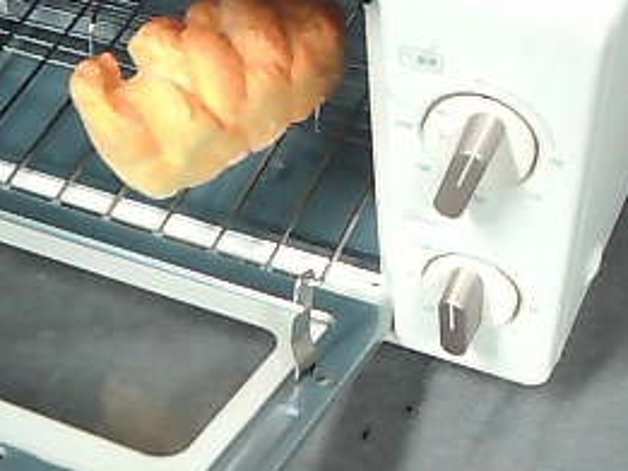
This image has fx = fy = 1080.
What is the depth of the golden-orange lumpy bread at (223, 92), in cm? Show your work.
Real size ≈ 5.4 cm
Endpoints: (181, 17), (257, 151)
Size in pixels = √((257 − 181)² + (151 − 17)²) = 154 px
Distance = focal length × real size / size in pixels = 1080 × 5.4 / 154 = 37.9 cm
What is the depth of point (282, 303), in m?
0.449
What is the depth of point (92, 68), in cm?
40.0
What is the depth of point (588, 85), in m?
0.297
